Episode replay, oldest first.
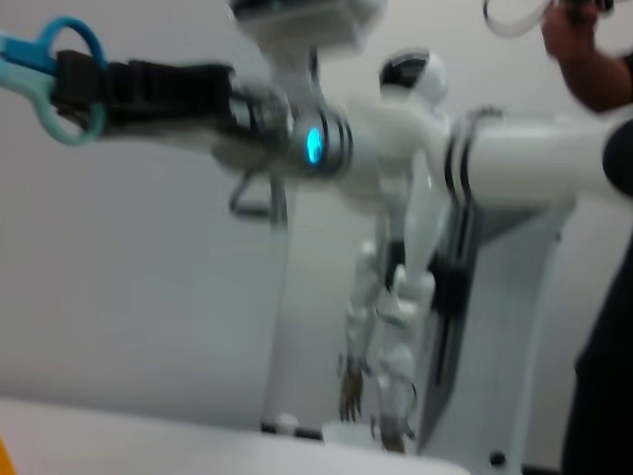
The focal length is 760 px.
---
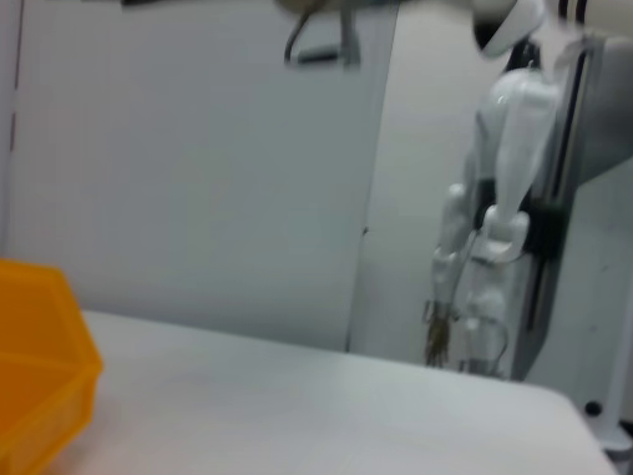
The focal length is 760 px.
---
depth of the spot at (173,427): 1.8 feet
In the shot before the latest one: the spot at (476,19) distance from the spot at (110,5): 7.1 feet
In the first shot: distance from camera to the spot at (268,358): 2.7 feet
